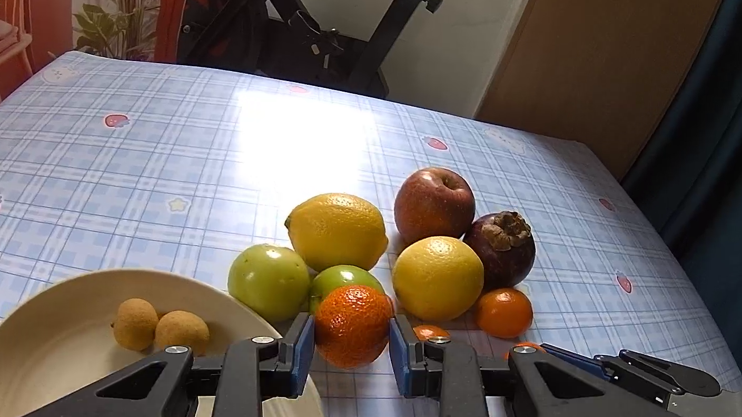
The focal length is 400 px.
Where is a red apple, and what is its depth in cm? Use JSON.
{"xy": [435, 201], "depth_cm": 27.5}
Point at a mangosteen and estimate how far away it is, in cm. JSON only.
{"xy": [499, 237], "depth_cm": 26.3}
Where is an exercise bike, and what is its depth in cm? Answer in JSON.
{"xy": [230, 30], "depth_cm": 103.6}
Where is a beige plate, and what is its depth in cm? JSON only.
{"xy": [55, 346], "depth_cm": 16.9}
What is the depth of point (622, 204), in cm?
48.4
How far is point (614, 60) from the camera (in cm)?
50.9
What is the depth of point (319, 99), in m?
0.457
